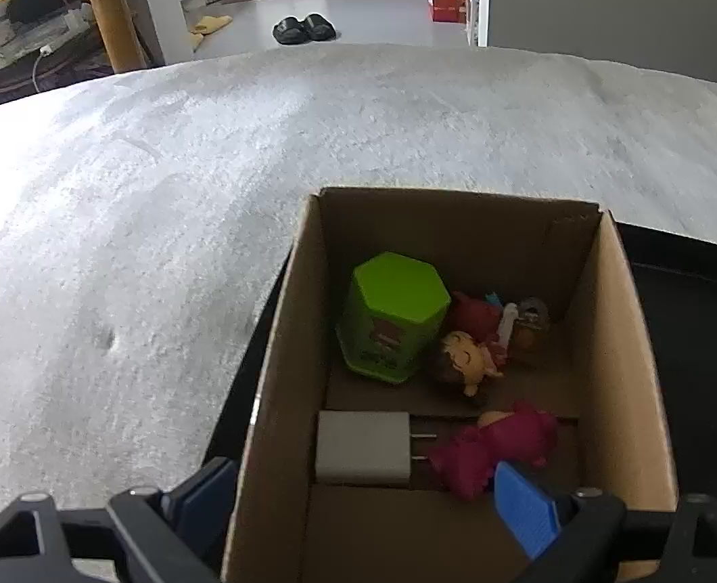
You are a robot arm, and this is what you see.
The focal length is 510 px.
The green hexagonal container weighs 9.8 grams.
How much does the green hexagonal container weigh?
The green hexagonal container weighs 9.8 grams.
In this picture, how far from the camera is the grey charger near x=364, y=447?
234 mm
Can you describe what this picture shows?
A gripper is positioned over an open cardboard box holding a few small toys and other items, with a pale fuzzy surface behind it.
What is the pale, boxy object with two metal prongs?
A plug-in charger
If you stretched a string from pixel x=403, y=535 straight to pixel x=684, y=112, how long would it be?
592 mm
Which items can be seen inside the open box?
Green container, charger, pink toy, small figurine
